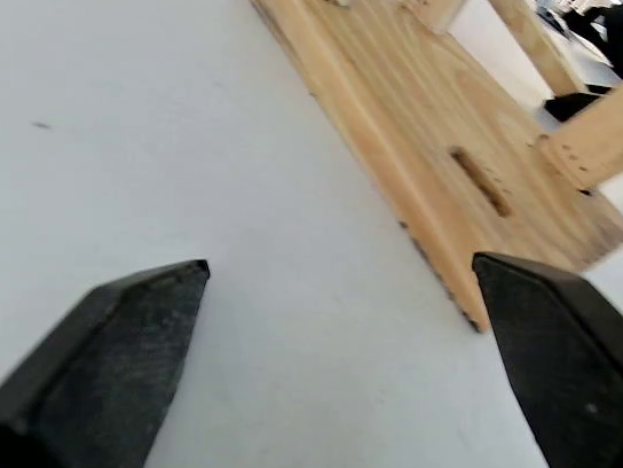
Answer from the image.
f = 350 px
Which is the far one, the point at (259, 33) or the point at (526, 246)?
The point at (259, 33), it's more distant.
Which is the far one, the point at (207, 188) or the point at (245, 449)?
The point at (207, 188), it's more distant.
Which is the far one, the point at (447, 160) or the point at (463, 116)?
The point at (463, 116), it's more distant.
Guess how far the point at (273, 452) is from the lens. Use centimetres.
Its depth is about 8.2 cm.
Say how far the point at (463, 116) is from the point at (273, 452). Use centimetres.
approx 20.9 cm
